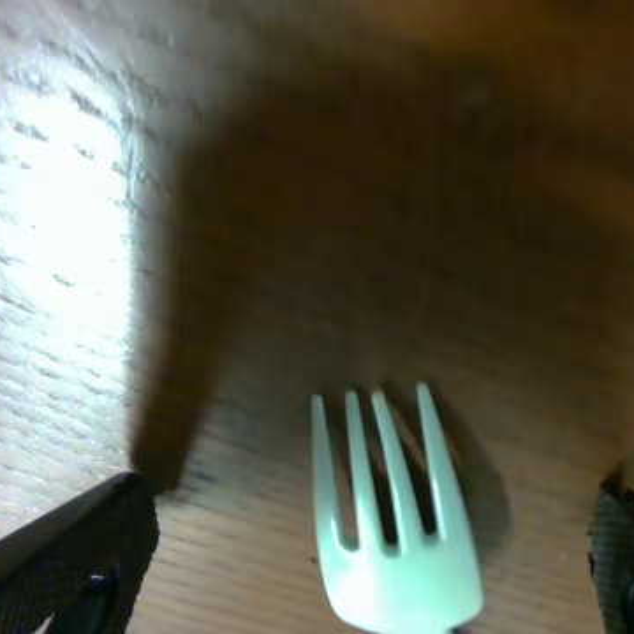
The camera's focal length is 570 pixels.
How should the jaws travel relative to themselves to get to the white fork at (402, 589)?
1 centimetre right, 0 centimetres down, 1 centimetre back
